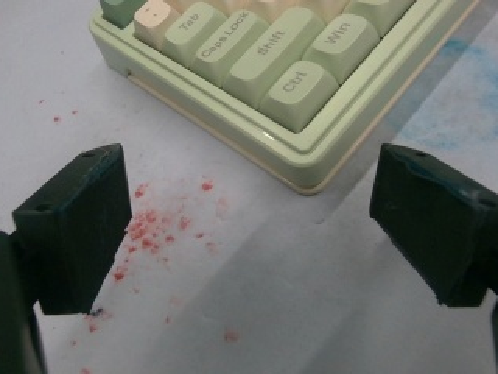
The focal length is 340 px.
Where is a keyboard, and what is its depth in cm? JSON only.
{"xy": [287, 74], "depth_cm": 11.5}
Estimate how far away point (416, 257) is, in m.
0.09
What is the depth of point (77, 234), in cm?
7.4
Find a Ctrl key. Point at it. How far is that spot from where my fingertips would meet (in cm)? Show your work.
Where the fingertips would meet: pixel (248, 172), depth ≈ 10.8 cm
Ctrl key: pixel (305, 88), depth ≈ 10.9 cm
Forward = object depth - fingertip depth = 10.9 - 10.8 = 0.1 cm
Right of the fingertips ≈ 1.9 cm
Down from the fingertips ≈ -2.8 cm
Straight-line distance = sqrt(forward^2 + right^2 + down^2) = sqrt(0.1^2 + 1.9^2 + (-2.8)^2) = 3.4 cm
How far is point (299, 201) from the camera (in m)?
0.12
